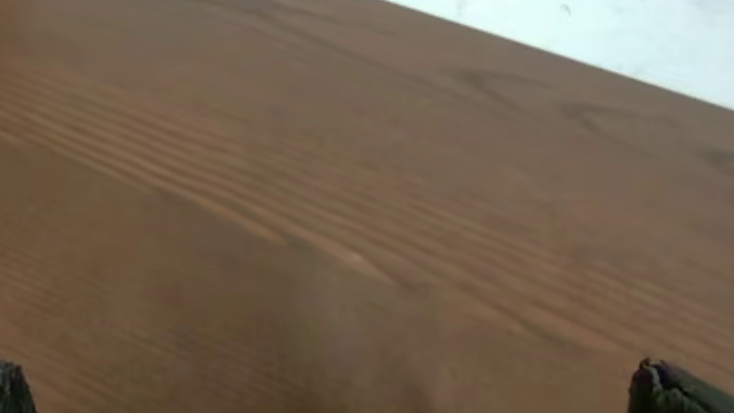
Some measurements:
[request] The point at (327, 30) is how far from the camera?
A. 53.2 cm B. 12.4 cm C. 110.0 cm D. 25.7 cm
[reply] A.
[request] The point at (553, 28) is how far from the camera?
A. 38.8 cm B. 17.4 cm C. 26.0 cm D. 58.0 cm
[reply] D.
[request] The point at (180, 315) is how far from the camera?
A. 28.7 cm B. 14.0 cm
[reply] A.
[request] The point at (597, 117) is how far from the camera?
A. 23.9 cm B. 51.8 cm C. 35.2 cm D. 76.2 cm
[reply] B.
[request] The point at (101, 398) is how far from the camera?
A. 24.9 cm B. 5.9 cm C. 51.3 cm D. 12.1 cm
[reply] A.
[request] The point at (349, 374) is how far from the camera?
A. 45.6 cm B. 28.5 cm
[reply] B.
